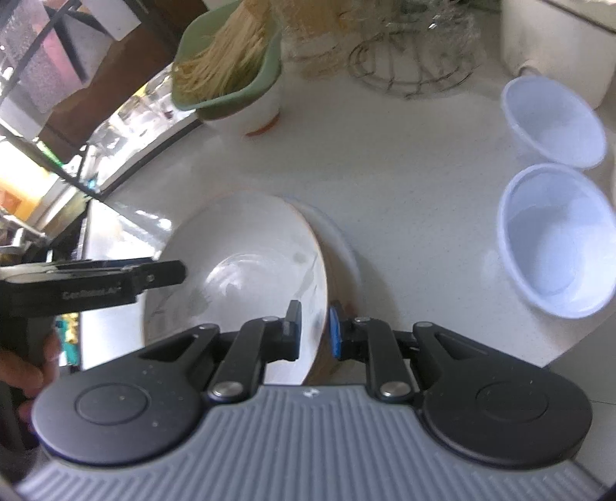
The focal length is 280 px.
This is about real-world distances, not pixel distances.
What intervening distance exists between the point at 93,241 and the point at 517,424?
1.815 ft

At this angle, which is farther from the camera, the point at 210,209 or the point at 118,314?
the point at 118,314

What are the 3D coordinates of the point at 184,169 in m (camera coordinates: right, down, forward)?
(-0.177, -0.093, 0.361)

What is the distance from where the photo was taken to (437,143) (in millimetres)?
250

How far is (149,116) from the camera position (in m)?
0.40

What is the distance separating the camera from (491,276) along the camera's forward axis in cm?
19.0

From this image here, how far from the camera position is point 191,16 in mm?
297

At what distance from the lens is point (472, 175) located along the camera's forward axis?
0.23m

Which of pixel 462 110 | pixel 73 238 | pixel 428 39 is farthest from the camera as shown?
pixel 73 238

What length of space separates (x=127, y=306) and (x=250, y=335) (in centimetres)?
31.5

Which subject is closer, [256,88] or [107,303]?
[107,303]

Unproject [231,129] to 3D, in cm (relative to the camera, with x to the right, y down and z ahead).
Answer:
(-9.1, -12.0, 29.7)

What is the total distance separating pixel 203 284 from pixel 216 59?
220mm

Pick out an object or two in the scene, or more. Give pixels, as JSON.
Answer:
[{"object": "floral bowl", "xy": [246, 270]}, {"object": "plate", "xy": [343, 251]}]

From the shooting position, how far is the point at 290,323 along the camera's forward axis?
0.10 metres

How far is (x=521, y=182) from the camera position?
16.7cm

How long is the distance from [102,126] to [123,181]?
11.2cm

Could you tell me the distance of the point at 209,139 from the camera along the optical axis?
0.37m
